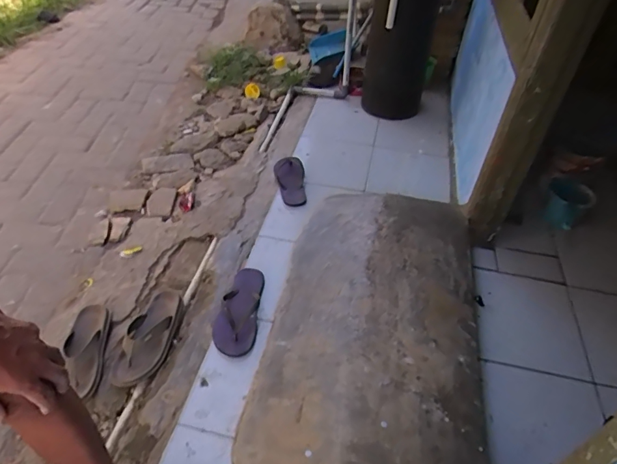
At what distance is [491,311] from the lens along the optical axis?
3.923ft

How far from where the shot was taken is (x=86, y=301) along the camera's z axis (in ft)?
3.992

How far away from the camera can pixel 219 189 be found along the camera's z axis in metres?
1.535

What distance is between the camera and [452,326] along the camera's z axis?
1016 mm

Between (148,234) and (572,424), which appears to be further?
(148,234)

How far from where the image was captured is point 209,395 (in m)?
0.979

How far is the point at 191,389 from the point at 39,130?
1499 mm

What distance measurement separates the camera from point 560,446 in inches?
37.47

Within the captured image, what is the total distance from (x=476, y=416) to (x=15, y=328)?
81.1 cm

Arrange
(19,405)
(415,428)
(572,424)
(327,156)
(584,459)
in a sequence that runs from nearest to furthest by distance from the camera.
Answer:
1. (19,405)
2. (584,459)
3. (415,428)
4. (572,424)
5. (327,156)

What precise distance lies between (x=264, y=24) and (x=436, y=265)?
6.385 ft

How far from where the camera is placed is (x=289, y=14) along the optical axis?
2485 millimetres

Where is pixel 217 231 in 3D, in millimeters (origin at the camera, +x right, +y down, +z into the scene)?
(-288, -1, 1379)

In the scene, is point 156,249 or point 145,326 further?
point 156,249

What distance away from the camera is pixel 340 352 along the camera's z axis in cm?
99.2

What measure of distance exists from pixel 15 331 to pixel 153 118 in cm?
164.9

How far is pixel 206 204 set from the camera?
1.477m

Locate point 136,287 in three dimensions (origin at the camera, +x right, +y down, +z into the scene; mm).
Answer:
(-495, 160, 1258)

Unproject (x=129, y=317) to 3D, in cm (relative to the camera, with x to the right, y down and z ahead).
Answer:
(-47.6, 22.8, 116.4)

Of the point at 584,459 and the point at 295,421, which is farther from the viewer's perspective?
the point at 295,421

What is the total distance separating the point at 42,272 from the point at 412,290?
1.076 meters

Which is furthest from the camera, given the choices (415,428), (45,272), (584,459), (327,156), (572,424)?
(327,156)

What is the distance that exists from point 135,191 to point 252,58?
1169 mm
